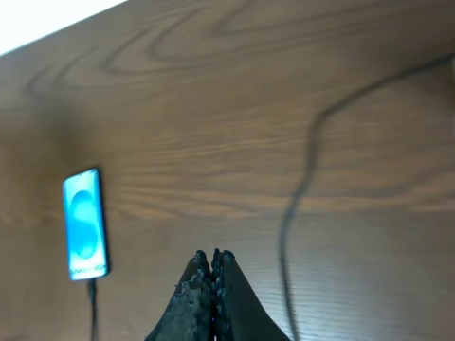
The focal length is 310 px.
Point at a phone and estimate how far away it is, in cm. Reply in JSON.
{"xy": [81, 188], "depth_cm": 46.4}
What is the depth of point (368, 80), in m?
0.314
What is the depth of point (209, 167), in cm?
38.1
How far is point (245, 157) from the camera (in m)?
0.363
